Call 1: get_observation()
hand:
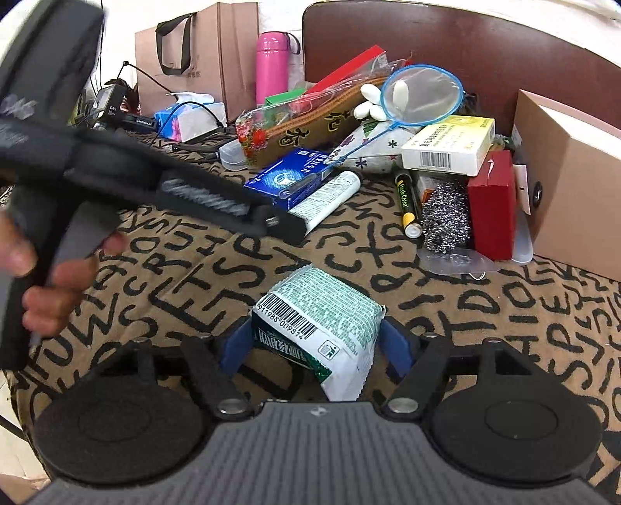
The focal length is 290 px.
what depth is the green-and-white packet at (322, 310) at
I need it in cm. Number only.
12.7
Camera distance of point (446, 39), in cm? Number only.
34.3
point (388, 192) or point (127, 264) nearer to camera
point (127, 264)
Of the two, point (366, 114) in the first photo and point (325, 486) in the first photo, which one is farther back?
point (366, 114) in the first photo
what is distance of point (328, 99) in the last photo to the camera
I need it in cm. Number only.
31.3
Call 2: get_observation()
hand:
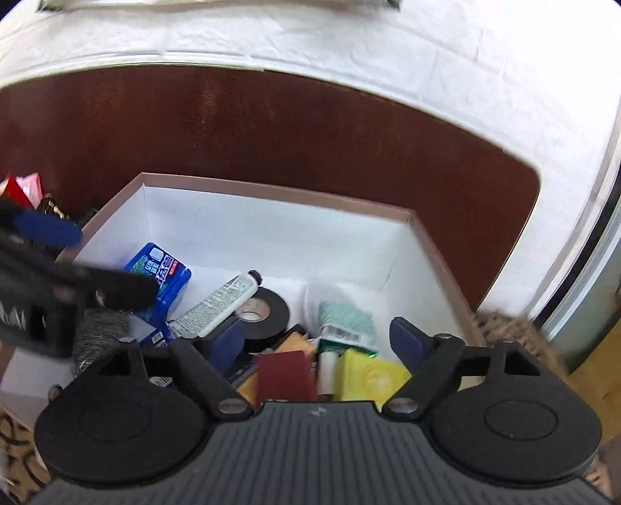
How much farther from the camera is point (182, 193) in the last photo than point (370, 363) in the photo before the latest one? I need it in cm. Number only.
15.6
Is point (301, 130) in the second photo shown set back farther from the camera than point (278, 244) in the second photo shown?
No
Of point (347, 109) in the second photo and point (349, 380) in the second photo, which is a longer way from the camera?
point (347, 109) in the second photo
